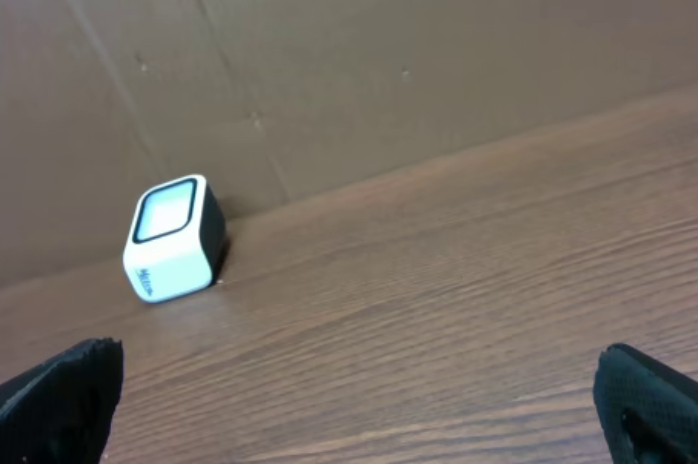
Q1. For my lab report, what is the width of the small white box seen at [177, 234]? I need it in m.
A1. About 0.112 m, judging by the image.

